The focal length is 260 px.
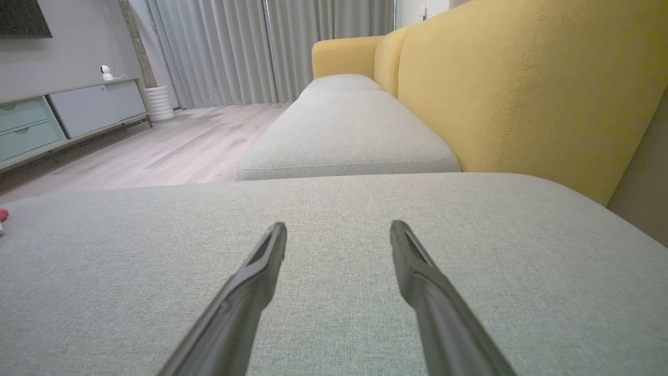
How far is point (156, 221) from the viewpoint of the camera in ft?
1.05

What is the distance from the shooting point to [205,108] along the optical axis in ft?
11.45

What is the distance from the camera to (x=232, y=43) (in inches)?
126.99

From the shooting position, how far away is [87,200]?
412 millimetres

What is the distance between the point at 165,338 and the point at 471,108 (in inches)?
26.63

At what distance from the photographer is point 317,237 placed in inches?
10.70

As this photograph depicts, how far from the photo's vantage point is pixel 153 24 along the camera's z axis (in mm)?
3126

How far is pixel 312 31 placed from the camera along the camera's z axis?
10.289 feet

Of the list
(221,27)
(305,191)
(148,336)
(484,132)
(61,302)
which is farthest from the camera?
(221,27)

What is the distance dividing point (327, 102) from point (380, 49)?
1341 millimetres

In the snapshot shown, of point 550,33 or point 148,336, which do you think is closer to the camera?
point 148,336

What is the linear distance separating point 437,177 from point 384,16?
3.47 meters

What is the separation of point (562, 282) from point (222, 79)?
13.368 feet

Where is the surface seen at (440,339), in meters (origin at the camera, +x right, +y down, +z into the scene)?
(0.026, 0.032, 0.062)

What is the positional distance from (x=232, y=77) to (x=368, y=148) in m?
3.55

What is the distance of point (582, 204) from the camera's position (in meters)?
0.33

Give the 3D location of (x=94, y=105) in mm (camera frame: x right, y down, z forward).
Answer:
(-1945, -839, 2004)

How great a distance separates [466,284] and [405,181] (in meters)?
0.21

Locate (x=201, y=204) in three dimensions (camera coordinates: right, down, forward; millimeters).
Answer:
(-185, -7, 357)

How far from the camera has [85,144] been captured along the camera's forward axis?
228.5cm

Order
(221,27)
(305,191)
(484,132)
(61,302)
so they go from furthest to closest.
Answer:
(221,27)
(484,132)
(305,191)
(61,302)

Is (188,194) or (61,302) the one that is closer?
(61,302)
